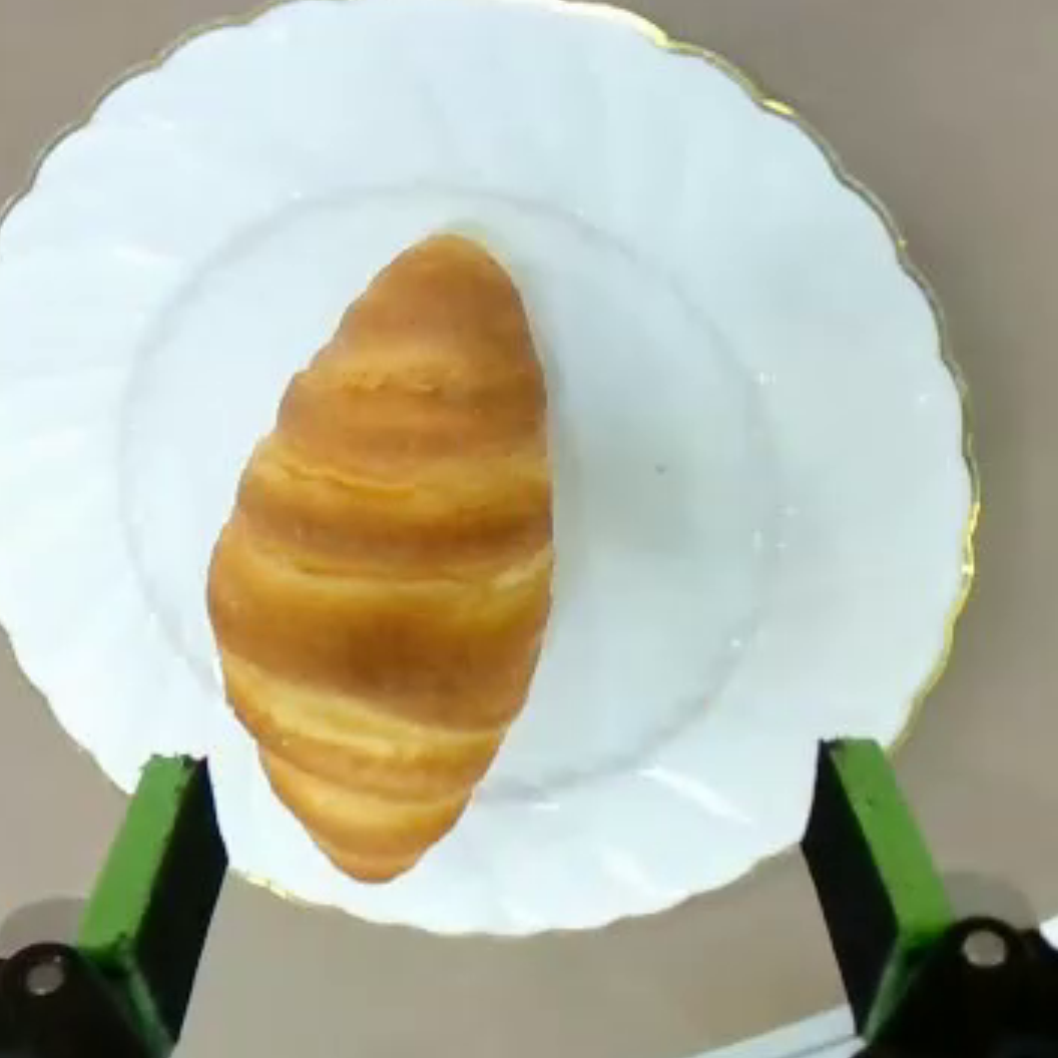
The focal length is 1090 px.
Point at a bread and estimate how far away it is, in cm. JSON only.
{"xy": [389, 545], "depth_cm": 19.2}
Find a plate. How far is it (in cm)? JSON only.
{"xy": [764, 491], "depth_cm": 21.1}
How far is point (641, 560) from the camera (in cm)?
22.4
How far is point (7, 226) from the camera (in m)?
0.208
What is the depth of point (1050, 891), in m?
0.250
